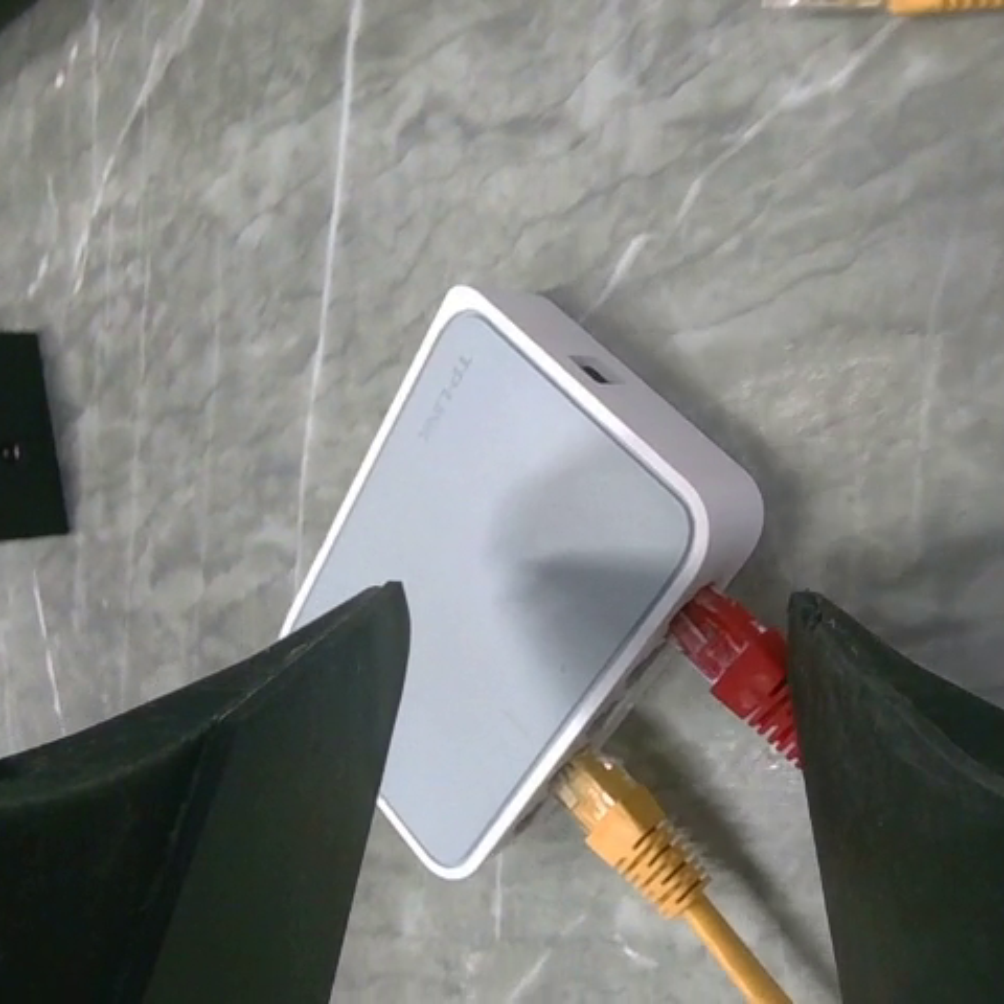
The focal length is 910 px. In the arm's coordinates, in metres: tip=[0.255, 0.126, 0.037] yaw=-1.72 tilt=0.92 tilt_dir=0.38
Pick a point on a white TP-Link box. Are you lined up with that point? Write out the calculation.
White TP-Link box: at (551, 507)
Going straight down, the gripper lands at: (595, 610)
Gap right in the image ≈ -0.009 m
Gap up in the image ≈ 0.017 m
Image right, in the arm's axes = (cos(yaw), sin(yaw)) = (cos(-1.72), sin(-1.72)) = (-0.149, -0.989)
Image up, in the arm's axes = (-sin(yaw), cos(yaw)) = (0.989, -0.149)
Move = gap right × image right + gap up × image up = -0.009 × (-0.149, -0.989) + 0.017 × (0.989, -0.149) = (0.018, 0.006) m
New position = tip + move = (0.255, 0.126) + (0.018, 0.006) = (0.273, 0.132) m
Distance to move = √(0.018² + 0.006²) = 0.019 m
Lined up (within 0.02 m)? 0.019 < 0.02, so yes
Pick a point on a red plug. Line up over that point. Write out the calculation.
Red plug: at (728, 643)
Going straight down, the gripper lands at: (595, 610)
Gap right in the image ≈ 0.021 m
Gap up in the image ≈ -0.004 m
Image right, in the arm's axes = (cos(yaw), sin(yaw)) = (cos(-1.72), sin(-1.72)) = (-0.149, -0.989)
Image up, in the arm's axes = (-sin(yaw), cos(yaw)) = (0.989, -0.149)
Move = gap right × image right + gap up × image up = 0.021 × (-0.149, -0.989) + (-0.004) × (0.989, -0.149) = (-0.007, -0.020) m
New position = tip + move = (0.255, 0.126) + (-0.007, -0.020) = (0.248, 0.106) m
Distance to move = √((-0.007)² + (-0.020)²) = 0.021 m
Lined up before the move (within 0.02 m)? 0.021 ≥ 0.02, so no
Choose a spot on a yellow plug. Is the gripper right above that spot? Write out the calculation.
Yellow plug: at (630, 835)
Going straight down, the gripper lands at: (595, 610)
Gap right in the image ≈ 0.000 m
Gap up in the image ≈ -0.043 m
Image right, in the arm's axes = (cos(yaw), sin(yaw)) = (cos(-1.72), sin(-1.72)) = (-0.149, -0.989)
Image up, in the arm's axes = (-sin(yaw), cos(yaw)) = (0.989, -0.149)
Move = gap right × image right + gap up × image up = 0.000 × (-0.149, -0.989) + (-0.043) × (0.989, -0.149) = (-0.043, 0.006) m
New position = tip + move = (0.255, 0.126) + (-0.043, 0.006) = (0.212, 0.132) m
Distance to move = √((-0.043)² + 0.006²) = 0.043 m
Lined up (within 0.02 m)? 0.043 ≥ 0.02, so no
